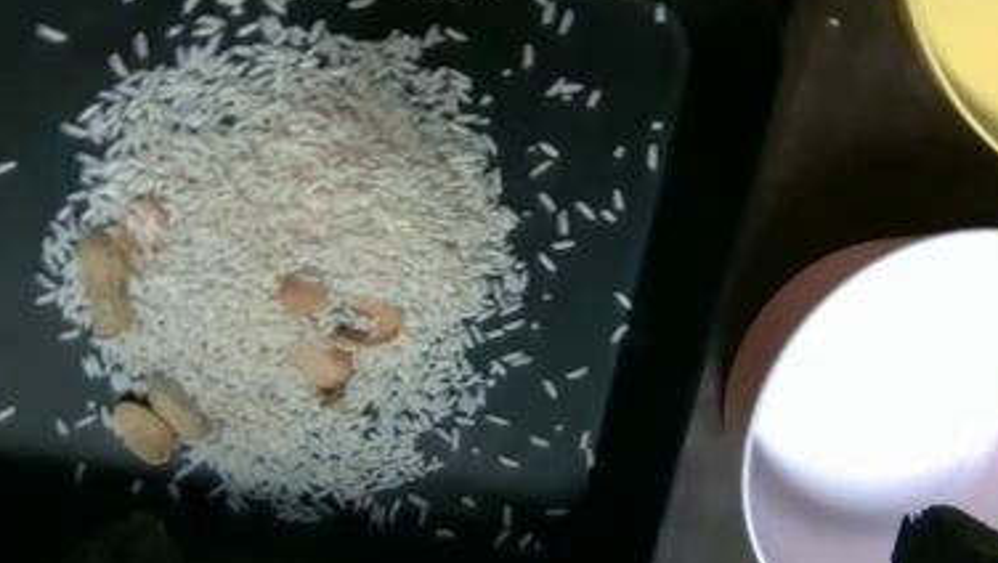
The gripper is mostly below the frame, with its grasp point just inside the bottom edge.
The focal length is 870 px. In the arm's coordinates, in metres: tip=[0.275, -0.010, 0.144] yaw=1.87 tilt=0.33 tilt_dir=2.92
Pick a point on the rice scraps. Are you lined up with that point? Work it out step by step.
Rice scraps: pixel (317, 264)
Going straight down, the gripper lands at: (443, 282)
Gap right in the image: about -0.034 m
Gap up in the image: about 0.006 m
Image right, in the arm's axes = (cos(yaw), sin(yaw)) = (cos(1.87), sin(1.87)) = (-0.295, 0.956)
Image up, in the arm's axes = (-sin(yaw), cos(yaw)) = (-0.956, -0.295)
Move = gap right * image right + gap up * image up = -0.034 * (-0.295, 0.956) + 0.006 * (-0.956, -0.295) = (0.004, -0.034) m
Goal = tip + move = (0.275, -0.010) + (0.004, -0.034) = (0.279, -0.044) m
Length of the move = sqrt(0.004^2 + (-0.034)^2) = 0.034 m
Lined up (within 0.02 m)? 0.034 >= 0.02, so no
